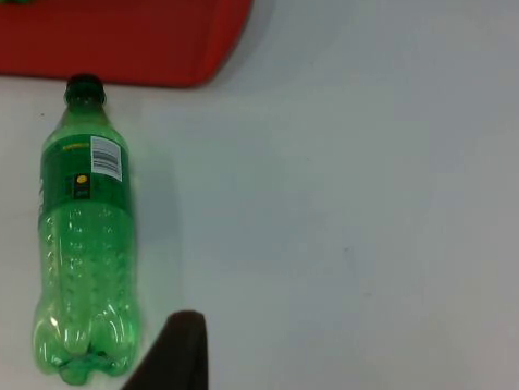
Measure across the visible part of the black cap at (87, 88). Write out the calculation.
Actual size ~ 2.8 cm
Edges: (67, 88), (104, 89)
Size in the image = sqrt((104 - 67)**2 + (89 - 88)**2) = 37 px
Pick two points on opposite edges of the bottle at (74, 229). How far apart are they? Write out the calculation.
Actual size ~ 6.0 cm
Edges: (38, 229), (133, 229)
Size in the image = 133 - 38 = 95 px
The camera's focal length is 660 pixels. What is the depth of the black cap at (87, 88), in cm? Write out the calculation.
Depth = focal length * actual size / size in the image = 660 * 2.8 / 37 = 49.9 cm
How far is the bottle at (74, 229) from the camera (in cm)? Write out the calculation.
Depth = focal length * actual size / size in the image = 660 * 6.0 / 95 = 41.7 cm
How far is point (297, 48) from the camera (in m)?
0.609
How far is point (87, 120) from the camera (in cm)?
47.9
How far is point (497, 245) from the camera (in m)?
0.466
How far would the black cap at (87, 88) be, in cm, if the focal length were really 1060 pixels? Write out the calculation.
Depth = focal length * actual size / size in the image = 1060 * 2.8 / 37 = 80.2 cm
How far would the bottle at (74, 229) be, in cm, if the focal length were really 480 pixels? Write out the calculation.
Depth = focal length * actual size / size in the image = 480 * 6.0 / 95 = 30.3 cm
